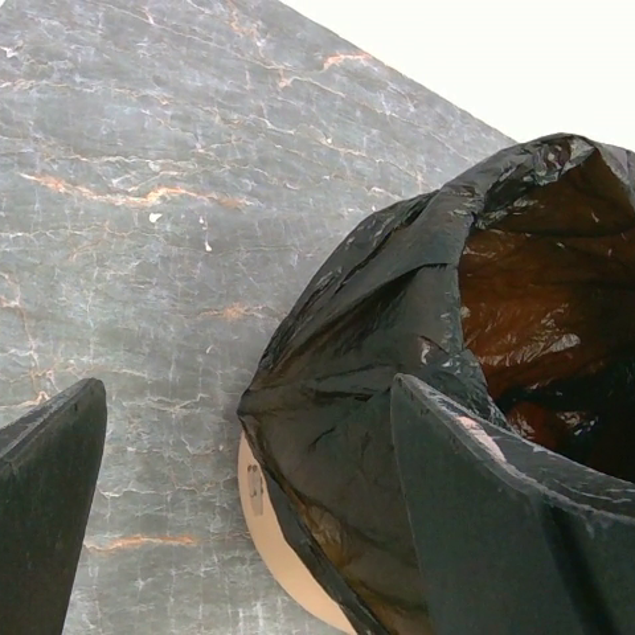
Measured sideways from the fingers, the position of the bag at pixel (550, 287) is 18.1 centimeters right.
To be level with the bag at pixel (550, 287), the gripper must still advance 15.0 centimeters.
